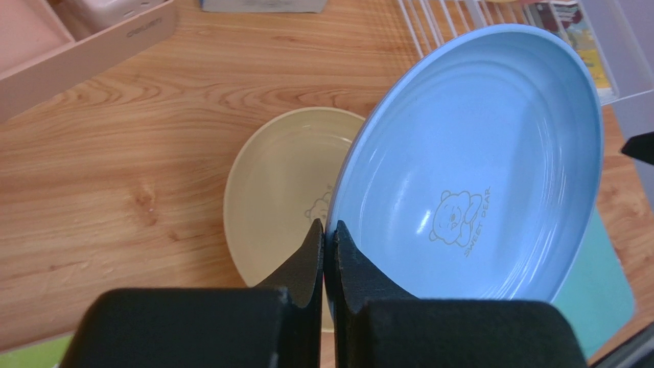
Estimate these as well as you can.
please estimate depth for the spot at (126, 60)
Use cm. 27.6
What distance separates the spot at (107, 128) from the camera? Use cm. 25.8
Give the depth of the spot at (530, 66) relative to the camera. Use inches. 6.7
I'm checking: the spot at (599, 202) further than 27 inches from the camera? no
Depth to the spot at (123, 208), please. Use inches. 9.8
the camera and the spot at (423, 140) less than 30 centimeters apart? yes
